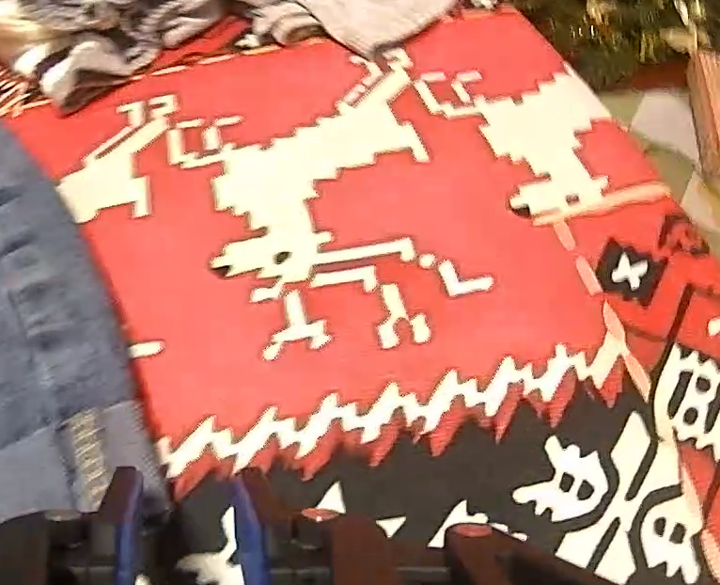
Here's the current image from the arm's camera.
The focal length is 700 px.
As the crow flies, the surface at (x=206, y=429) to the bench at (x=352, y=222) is 9.5 cm.
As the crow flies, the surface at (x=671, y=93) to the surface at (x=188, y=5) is 104.7 cm.
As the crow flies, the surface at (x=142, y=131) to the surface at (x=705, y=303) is 24.3 cm.
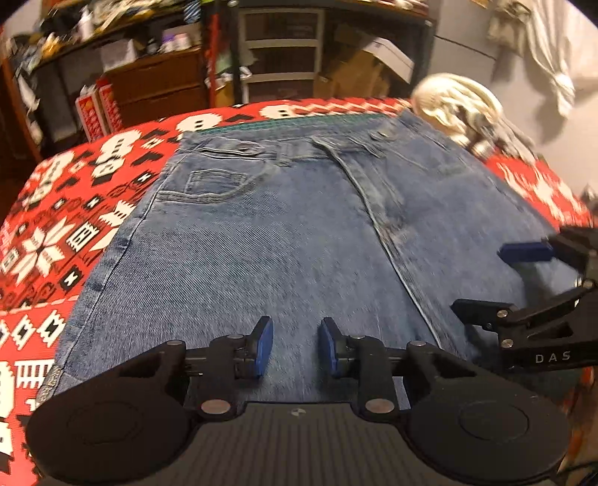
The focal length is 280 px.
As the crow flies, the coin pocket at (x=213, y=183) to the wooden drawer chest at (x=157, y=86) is 127.6 cm.
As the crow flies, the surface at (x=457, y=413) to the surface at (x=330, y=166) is 25.5 cm.
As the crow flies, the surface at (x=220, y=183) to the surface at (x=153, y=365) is 20.2 cm.
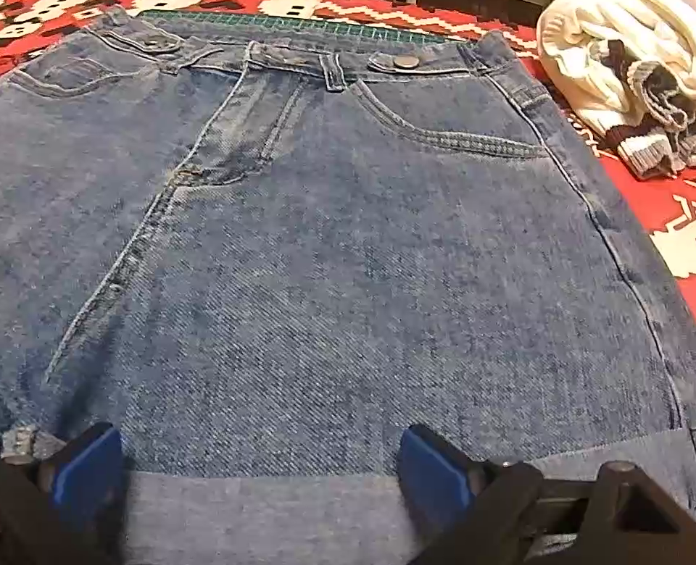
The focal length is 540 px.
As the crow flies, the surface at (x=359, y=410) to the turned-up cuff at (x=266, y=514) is 4.8 cm.
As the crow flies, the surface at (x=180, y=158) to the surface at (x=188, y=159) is 0.8 cm.
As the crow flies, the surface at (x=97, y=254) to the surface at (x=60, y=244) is 2.2 cm.
